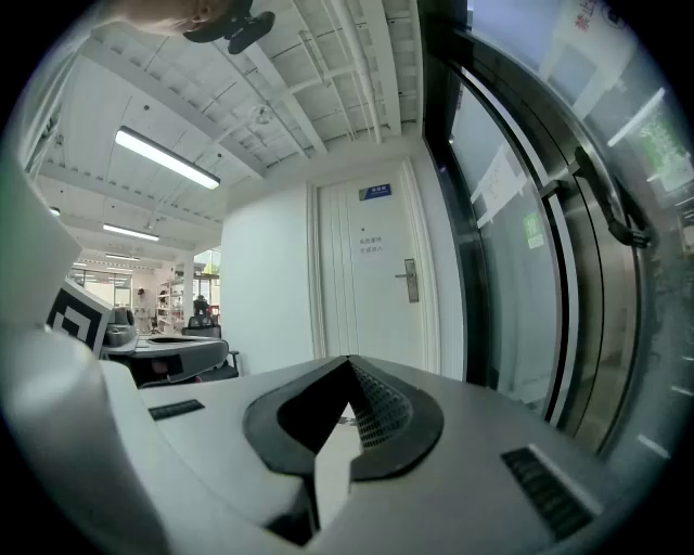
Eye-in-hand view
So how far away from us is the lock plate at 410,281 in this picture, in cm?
Maybe 121.1 cm.

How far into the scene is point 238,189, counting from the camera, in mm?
About 1939 mm.

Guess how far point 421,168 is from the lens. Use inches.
Estimated at 48.0 in.

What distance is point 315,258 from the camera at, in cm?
I'd say 145.0 cm.

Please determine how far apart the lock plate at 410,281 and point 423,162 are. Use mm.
Close to 1078 mm.

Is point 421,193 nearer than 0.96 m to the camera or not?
No

